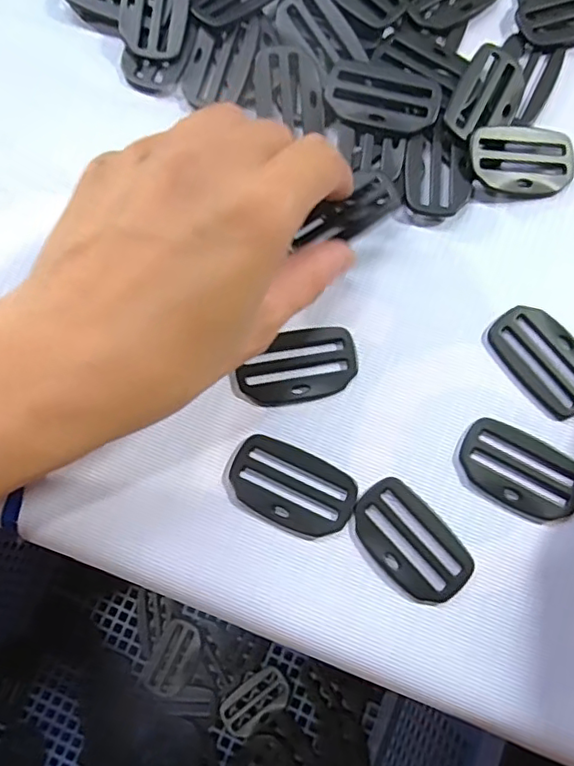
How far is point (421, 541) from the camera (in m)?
0.210
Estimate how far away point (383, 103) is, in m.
0.239
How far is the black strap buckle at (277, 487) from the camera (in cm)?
21.5
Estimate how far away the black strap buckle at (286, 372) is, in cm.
22.4
